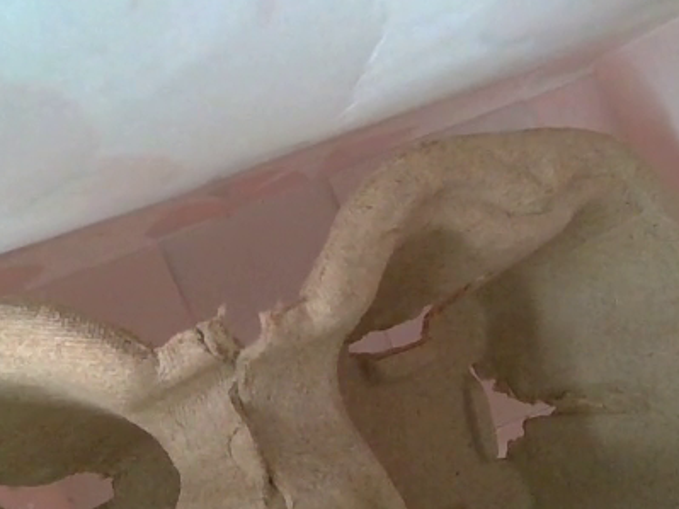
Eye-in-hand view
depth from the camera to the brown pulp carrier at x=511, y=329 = 5.4 in
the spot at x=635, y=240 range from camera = 4.7 in
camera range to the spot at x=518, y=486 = 5.4 in
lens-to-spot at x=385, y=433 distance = 5.0 in
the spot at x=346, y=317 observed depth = 3.1 in
